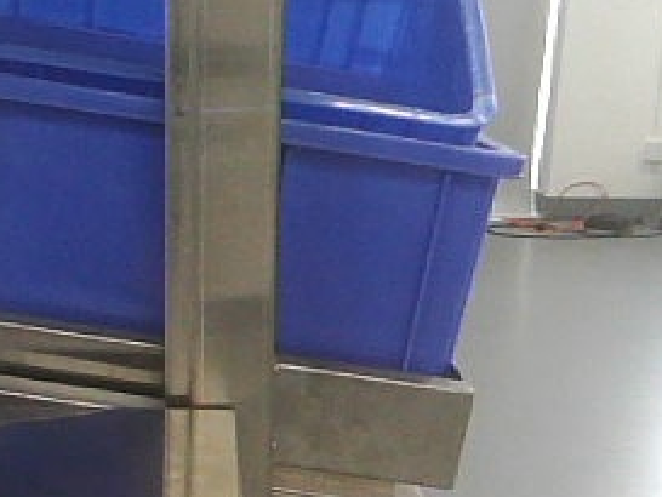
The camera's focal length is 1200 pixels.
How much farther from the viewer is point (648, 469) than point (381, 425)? 66.2 inches
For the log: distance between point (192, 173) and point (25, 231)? 5.2 inches
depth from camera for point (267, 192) 25.8 inches
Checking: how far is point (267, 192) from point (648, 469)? 76.0 inches
